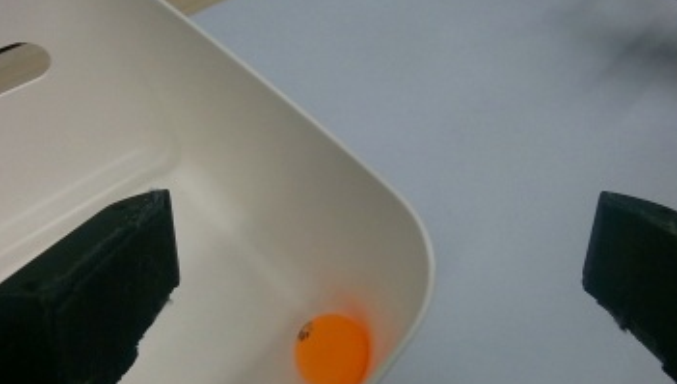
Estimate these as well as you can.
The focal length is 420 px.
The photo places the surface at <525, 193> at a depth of 33.4 cm.
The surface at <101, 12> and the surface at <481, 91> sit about 32.0 cm from each other.
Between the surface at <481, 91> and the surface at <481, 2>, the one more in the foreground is the surface at <481, 91>.
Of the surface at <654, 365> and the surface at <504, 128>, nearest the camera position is the surface at <654, 365>.
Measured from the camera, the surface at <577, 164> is 35.1 cm away.
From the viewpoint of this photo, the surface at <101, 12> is 23.6 cm away.
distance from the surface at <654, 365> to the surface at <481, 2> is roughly 40.5 cm
